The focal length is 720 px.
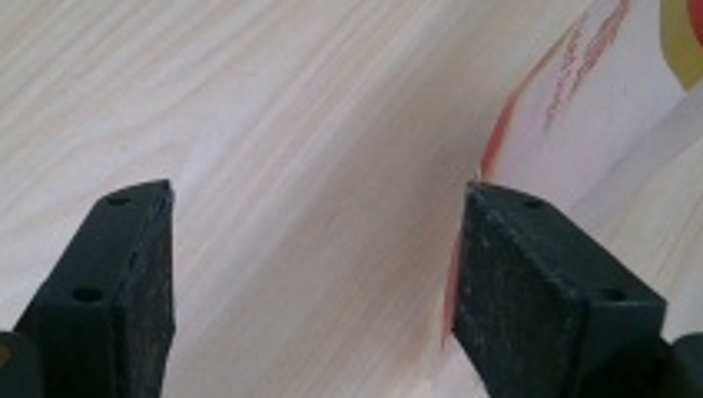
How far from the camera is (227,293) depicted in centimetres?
22.9

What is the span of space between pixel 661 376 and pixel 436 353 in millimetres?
153

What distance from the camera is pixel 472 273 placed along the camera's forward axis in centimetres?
11.8

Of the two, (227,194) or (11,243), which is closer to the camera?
(11,243)

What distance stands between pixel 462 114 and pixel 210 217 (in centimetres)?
10.6

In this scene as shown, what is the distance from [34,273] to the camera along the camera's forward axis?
0.722 ft

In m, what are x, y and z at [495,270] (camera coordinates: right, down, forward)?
(0.020, 0.010, 0.105)

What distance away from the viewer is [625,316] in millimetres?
82

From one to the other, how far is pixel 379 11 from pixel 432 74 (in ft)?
0.122

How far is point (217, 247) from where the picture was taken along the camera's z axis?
23.7 cm

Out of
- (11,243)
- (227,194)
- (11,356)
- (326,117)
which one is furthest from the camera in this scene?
(326,117)

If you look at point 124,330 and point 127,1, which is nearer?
point 124,330

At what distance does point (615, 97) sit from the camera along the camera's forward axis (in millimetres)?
132

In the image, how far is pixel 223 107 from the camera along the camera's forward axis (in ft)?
0.873

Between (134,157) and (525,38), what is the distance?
16.7 centimetres

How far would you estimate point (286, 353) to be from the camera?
0.729 ft

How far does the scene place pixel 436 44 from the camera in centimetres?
30.0

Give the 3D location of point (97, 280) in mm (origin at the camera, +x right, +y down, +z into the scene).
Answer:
(-28, 9, 77)

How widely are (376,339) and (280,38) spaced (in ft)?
0.422

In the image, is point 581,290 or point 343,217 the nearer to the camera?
point 581,290

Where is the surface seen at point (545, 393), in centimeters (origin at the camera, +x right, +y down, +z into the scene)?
(2.3, 2.3, 8.8)

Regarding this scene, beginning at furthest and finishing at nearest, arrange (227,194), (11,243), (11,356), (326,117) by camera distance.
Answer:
(326,117) → (227,194) → (11,243) → (11,356)

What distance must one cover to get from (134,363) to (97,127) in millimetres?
191
